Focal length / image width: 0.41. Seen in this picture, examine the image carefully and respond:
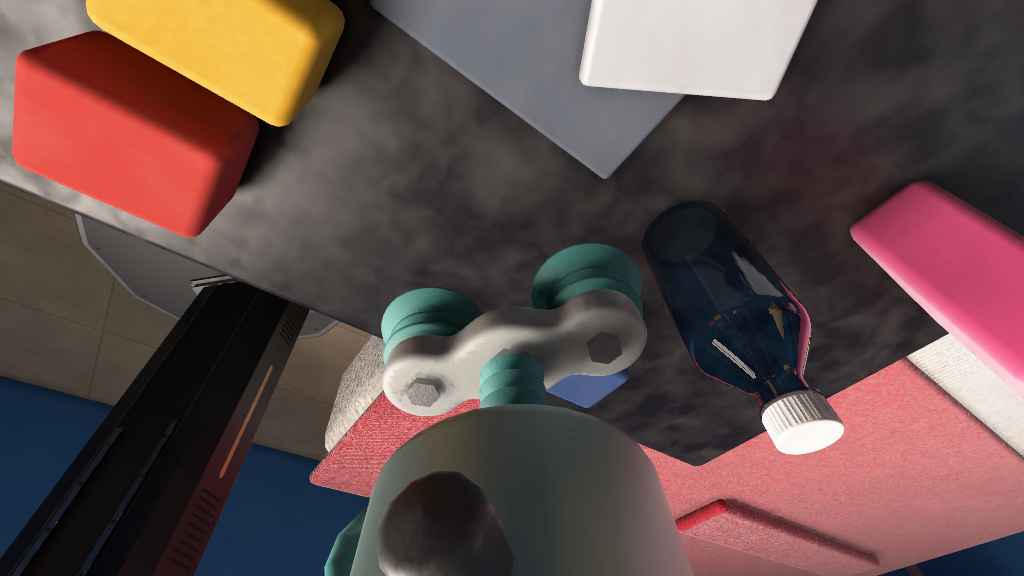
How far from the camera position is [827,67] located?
275 millimetres

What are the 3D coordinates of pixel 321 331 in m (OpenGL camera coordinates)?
(-0.468, -0.107, -1.076)

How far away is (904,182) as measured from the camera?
33.2 centimetres

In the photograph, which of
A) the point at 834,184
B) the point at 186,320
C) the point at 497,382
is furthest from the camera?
the point at 186,320

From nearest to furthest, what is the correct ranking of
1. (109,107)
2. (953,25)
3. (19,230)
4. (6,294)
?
(109,107), (953,25), (19,230), (6,294)

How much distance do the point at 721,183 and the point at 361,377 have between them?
33.27 inches

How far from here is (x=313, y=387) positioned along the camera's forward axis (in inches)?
63.48

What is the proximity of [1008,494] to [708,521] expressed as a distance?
92.7 cm

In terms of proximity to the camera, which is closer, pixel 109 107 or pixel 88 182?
pixel 109 107

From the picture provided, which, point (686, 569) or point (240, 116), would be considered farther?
point (240, 116)

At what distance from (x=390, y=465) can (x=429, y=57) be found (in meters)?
0.254

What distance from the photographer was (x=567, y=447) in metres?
0.061

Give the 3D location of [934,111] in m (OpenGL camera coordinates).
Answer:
(0.287, 0.120, -0.297)

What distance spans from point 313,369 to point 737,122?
1.568m

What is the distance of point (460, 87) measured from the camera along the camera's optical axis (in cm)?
27.2

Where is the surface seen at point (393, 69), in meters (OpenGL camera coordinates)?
(-0.071, 0.131, -0.263)

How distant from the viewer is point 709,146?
30.5 cm

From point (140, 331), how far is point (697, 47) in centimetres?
173.8

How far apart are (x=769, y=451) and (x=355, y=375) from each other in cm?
100.1

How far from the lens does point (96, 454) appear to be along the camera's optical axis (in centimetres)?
64.3

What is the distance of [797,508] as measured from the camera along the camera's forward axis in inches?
50.45

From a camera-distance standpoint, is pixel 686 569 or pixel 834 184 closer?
pixel 686 569

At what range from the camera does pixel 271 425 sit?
5.750 ft
